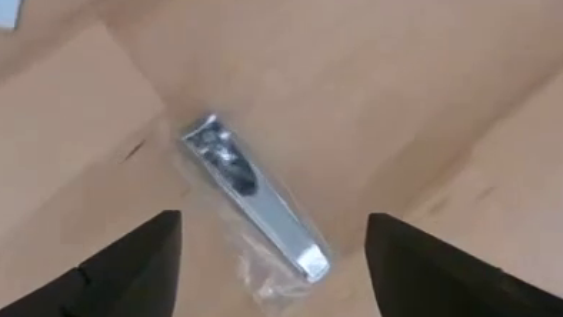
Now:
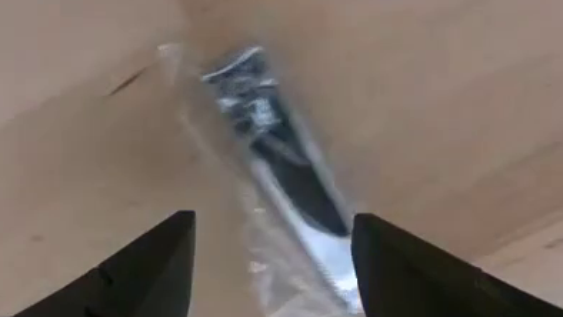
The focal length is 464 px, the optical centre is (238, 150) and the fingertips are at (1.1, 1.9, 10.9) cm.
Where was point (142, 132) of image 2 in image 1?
[149, 179]
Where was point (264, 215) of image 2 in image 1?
[238, 220]
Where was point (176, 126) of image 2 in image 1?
[173, 171]
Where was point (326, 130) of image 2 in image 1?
[267, 157]
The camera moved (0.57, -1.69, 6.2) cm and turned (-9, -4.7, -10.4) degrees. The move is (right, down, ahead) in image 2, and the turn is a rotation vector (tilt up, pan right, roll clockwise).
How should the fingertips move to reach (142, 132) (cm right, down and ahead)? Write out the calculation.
Same point in image 1: (149, 179)
Lens distortion: small
With the camera's turn undone = (149, 179) rotated by (9, 4.7, 10.4) degrees = (190, 93)
Shift in x = 190 - 142 = 48 px
Pixels from centre = 190 - 238 = -48 px
Depth = (focal length * move right - pixels from centre * move ahead) / shift = (464 * 0.57 - (-48) * 6.2) / 48 = (264.48 - (-297.6)) / 48 = 562.08 / 48 = 11.7 cm
Right of the camera = (x - centre x) * depth / focal length = (142 - 238) * 11.7 / 464 = -2.4 cm
Down from the camera = (y - centre y) * depth / focal length = (132 - 150) * 11.7 / 464 = -0.5 cm
Offset = (right, down, depth) - fingertips = (-2.4, -0.5, 11.7) - (1.1, 1.9, 10.9) = (-3.5, -2.4, 0.8) cm
Would the fingertips close on that exact spot? no
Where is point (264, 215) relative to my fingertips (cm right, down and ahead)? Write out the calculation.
Same point in image 1: (238, 220)
Lens distortion: small
With the camera's turn undone = (238, 220) rotated by (9, 4.7, 10.4) degrees = (270, 149)
Shift in y = 149 - 215 = -66 px
Pixels from centre = 149 - 150 = -1 px
Depth = (focal length * move down - pixels from centre * move ahead) / shift = (464 * (-1.69) - (-1) * 6.2) / (-66) = (-784.16 - (-6.2)) / (-66) = -777.96 / (-66) = 11.8 cm
Right of the camera = (x - centre x) * depth / focal length = (264 - 238) * 11.8 / 464 = 0.7 cm
Down from the camera = (y - centre y) * depth / focal length = (215 - 150) * 11.8 / 464 = 1.7 cm
Offset = (right, down, depth) - fingertips = (0.7, 1.7, 11.8) - (1.1, 1.9, 10.9) = (-0.4, -0.2, 0.9) cm
Would the fingertips close on that exact spot? maybe
